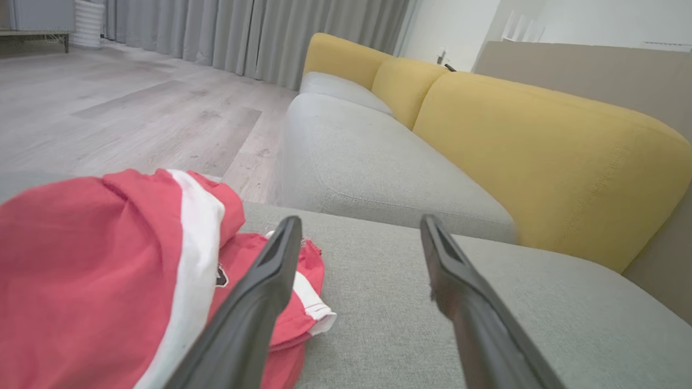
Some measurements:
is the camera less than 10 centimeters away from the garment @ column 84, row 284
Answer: no
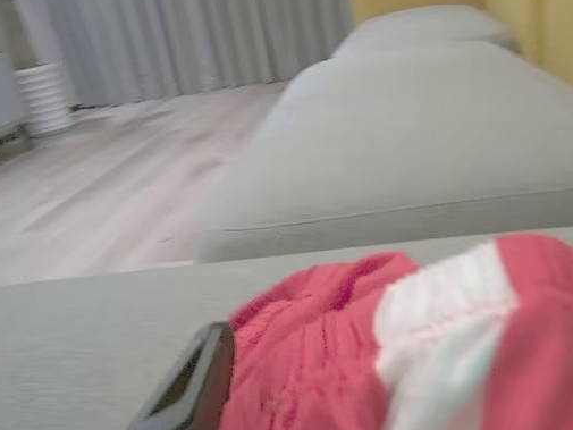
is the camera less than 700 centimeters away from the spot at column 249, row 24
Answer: yes
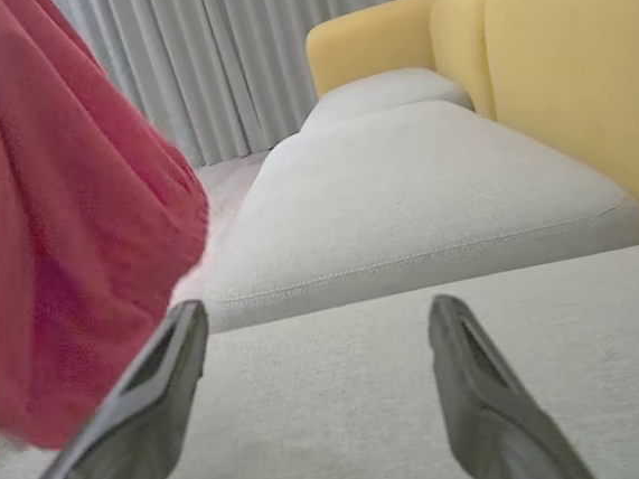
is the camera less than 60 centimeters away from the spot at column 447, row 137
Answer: no
